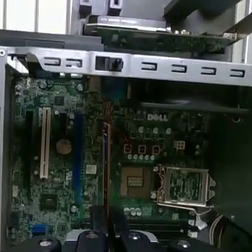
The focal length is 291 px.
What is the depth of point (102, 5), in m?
0.354
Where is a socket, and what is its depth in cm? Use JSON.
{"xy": [182, 184], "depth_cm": 38.2}
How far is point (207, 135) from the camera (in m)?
0.381
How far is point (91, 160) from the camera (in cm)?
37.2
